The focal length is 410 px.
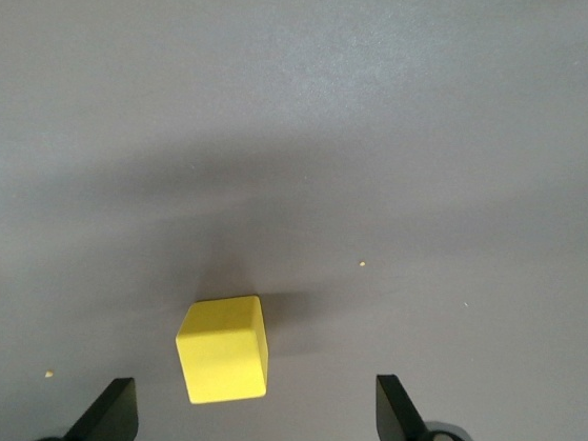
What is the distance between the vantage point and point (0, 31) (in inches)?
9.52

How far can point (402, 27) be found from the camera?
24.6 cm

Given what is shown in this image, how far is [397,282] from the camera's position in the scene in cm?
28.6

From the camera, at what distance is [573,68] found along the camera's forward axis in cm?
25.4

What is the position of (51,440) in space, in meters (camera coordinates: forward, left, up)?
(0.104, 0.065, -0.059)

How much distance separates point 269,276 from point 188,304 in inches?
2.45

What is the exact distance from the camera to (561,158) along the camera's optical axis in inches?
10.50

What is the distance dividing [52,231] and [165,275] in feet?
0.270

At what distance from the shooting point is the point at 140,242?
0.276m

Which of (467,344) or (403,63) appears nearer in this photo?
(403,63)

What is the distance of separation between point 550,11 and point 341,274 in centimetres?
20.2

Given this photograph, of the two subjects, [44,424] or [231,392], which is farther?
[44,424]

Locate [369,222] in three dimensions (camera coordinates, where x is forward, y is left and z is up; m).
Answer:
(0.275, -0.051, -0.002)

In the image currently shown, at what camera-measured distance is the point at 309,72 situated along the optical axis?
251 mm

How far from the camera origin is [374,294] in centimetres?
28.8

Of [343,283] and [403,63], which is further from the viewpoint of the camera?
[343,283]

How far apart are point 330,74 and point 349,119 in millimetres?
30

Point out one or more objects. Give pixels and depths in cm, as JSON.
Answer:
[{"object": "cube", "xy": [223, 349], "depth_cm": 24.2}]
